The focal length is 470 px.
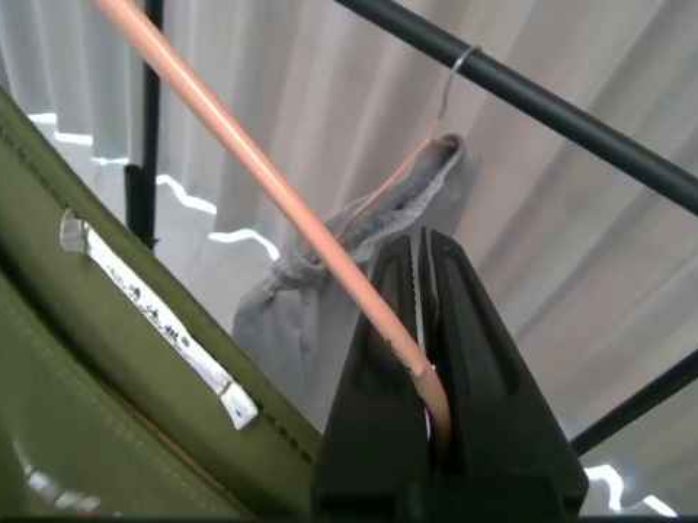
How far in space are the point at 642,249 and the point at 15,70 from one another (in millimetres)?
2056

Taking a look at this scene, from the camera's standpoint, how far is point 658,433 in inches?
50.47

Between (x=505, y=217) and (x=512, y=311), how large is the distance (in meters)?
0.299

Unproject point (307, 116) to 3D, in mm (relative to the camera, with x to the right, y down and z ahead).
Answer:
(-112, -404, 1321)

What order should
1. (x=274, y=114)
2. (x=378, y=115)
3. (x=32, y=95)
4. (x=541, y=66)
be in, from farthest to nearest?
(x=32, y=95) > (x=274, y=114) > (x=378, y=115) > (x=541, y=66)

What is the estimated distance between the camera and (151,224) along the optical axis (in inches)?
31.83

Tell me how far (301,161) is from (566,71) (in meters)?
0.769

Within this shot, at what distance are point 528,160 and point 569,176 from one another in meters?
0.095

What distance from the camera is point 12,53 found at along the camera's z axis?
65.21 inches

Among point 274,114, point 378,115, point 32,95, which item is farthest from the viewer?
point 32,95

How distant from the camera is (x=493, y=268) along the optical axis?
1.244 m

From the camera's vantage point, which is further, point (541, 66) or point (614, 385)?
point (614, 385)

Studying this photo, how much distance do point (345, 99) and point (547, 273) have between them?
69.0 cm

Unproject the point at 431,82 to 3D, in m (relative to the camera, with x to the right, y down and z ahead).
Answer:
(0.189, -0.410, 1.061)

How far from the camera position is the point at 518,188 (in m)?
1.081

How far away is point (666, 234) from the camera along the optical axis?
3.204ft

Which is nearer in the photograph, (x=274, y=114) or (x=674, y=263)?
(x=674, y=263)

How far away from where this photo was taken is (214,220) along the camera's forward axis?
1679 mm

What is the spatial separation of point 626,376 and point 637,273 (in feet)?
1.148

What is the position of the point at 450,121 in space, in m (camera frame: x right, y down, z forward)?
(0.235, -0.324, 1.071)

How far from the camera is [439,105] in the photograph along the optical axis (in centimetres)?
107.7

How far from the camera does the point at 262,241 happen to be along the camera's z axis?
171.5 centimetres

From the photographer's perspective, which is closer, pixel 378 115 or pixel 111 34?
pixel 378 115
